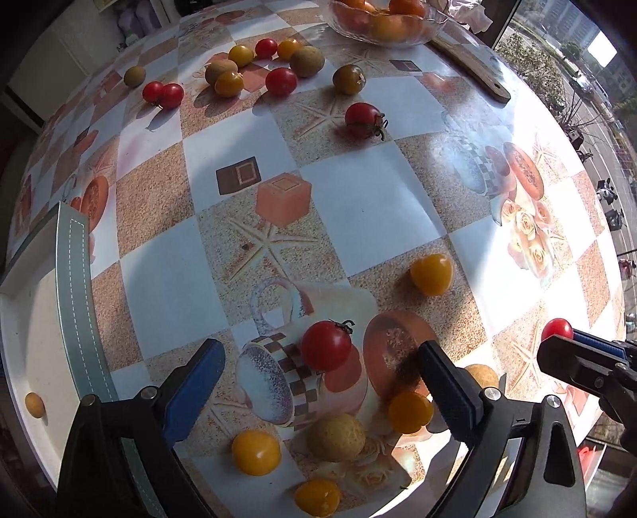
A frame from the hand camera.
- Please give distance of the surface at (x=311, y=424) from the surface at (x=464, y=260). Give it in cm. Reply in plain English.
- Roughly 12.0 cm in a straight line.
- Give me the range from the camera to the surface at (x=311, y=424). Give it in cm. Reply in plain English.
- Roughly 10.7 cm.
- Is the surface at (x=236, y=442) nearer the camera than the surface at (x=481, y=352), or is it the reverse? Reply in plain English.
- The surface at (x=236, y=442) sits closer.
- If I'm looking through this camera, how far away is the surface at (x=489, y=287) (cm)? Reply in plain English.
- 11.8 cm from the camera.
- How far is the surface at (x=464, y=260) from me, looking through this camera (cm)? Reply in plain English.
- 12.1 cm.
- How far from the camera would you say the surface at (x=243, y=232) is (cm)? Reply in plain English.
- Estimated at 12.2 cm.
